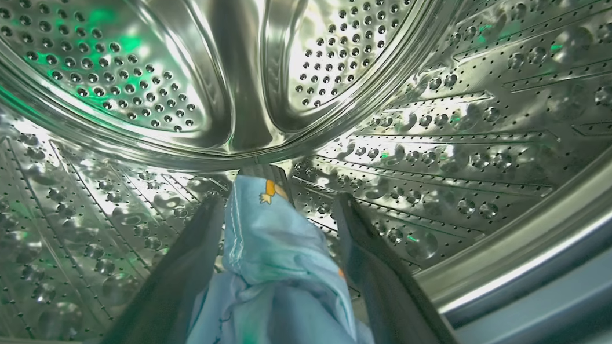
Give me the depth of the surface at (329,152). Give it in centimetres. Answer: Around 35.7 centimetres.
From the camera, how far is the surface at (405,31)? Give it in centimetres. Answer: It's about 31.2 centimetres away.
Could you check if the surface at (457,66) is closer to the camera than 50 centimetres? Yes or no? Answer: yes
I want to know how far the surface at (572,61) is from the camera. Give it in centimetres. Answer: It's roughly 20.9 centimetres from the lens.
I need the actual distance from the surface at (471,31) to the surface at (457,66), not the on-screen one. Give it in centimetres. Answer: They're about 3.5 centimetres apart.
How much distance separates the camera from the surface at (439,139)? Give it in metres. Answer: It's roughly 0.280 metres from the lens.
